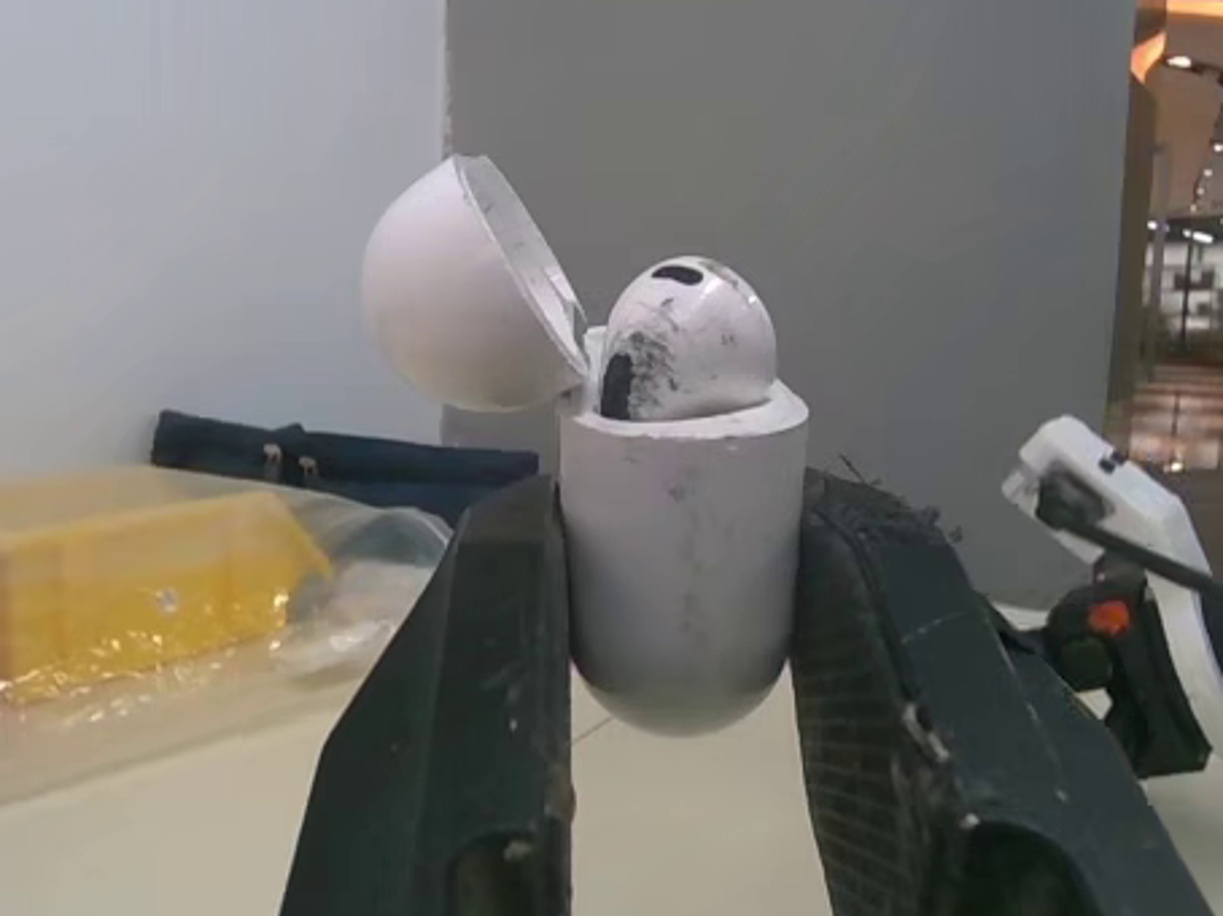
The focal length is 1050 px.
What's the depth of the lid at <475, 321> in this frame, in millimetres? 85 mm
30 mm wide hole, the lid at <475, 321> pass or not Yep
